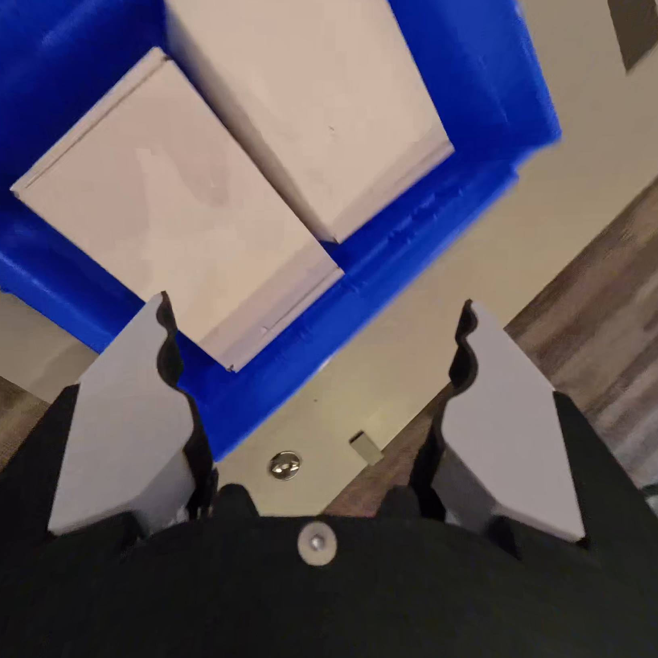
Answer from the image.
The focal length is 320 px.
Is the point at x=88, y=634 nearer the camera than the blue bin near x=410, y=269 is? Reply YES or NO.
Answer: YES.
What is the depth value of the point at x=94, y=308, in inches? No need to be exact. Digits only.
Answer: 8
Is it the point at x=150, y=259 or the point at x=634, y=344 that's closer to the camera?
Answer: point at x=150, y=259
